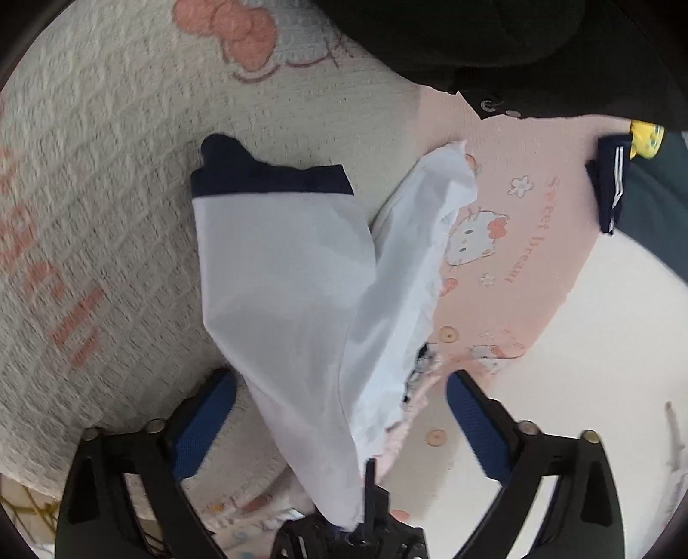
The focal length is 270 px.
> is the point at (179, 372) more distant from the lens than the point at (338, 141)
no
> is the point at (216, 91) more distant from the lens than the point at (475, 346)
no
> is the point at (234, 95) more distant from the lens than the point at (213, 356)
no
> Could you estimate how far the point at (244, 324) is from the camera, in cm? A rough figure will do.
It's 10 cm away.
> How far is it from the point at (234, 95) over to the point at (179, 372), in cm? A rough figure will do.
roughly 11 cm
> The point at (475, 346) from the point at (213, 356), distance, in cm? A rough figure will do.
Close to 93 cm.
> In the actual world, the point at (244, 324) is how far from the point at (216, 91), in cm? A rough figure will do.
Looks like 9 cm.
